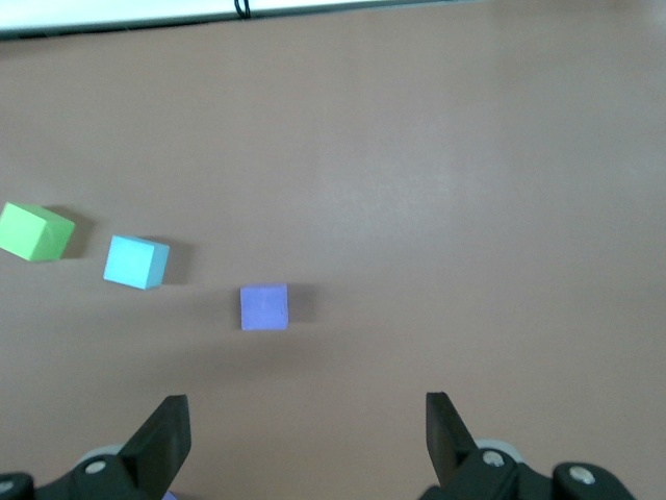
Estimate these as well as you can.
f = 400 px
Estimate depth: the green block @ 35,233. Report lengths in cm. 54.6 cm.
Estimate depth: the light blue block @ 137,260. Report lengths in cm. 54.8 cm.
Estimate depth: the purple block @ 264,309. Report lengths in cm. 55.4 cm.
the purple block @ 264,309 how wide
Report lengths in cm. Something like 6.3 cm.
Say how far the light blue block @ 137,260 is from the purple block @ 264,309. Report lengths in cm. ~18.6 cm
